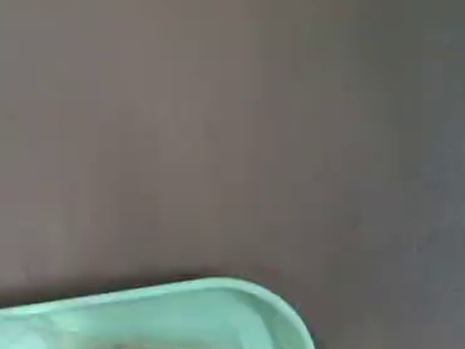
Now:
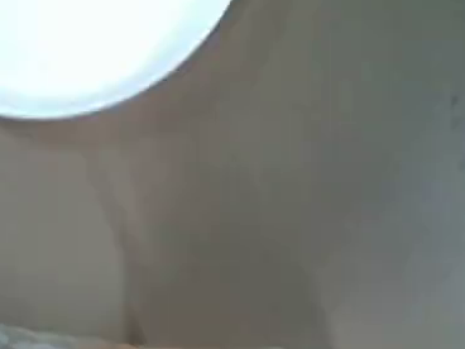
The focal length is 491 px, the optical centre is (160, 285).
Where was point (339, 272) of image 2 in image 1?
[423, 112]
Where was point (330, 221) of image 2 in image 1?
[418, 38]
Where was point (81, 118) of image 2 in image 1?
out of view
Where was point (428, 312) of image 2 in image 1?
out of view
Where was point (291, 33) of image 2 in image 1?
out of view
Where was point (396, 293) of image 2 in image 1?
out of view
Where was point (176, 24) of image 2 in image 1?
out of view
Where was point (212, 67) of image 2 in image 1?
out of view
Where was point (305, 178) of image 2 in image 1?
out of view
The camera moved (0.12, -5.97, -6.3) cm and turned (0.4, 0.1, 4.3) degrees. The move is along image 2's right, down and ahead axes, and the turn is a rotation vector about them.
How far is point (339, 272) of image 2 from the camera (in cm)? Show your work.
Same point in image 1: (423, 112)
Lens distortion: small
Without the rotation = (423, 112) rotated by (-0.4, -0.1, -4.3) degrees = (408, 97)
Disparity in y = 97 - 272 = -175 px
Pixels from centre = 97 - 285 = -188 px
Depth = (focal length * move down - pixels from centre * move ahead) / disparity = (491 * (-5.97) - (-188) * (-6.3)) / (-175) = (-2931.27 - 1184.4) / (-175) = -4115.67 / (-175) = 23.5 cm
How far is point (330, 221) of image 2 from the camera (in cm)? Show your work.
Same point in image 1: (418, 38)
Lens distortion: small
Without the rotation = (418, 38) rotated by (-0.4, -0.1, -4.3) degrees = (397, 24)
Disparity in y = 24 - 221 = -197 px
Pixels from centre = 24 - 285 = -261 px
Depth = (focal length * move down - pixels from centre * move ahead) / disparity = (491 * (-5.97) - (-261) * (-6.3)) / (-197) = (-2931.27 - 1644.3) / (-197) = -4575.57 / (-197) = 23.2 cm
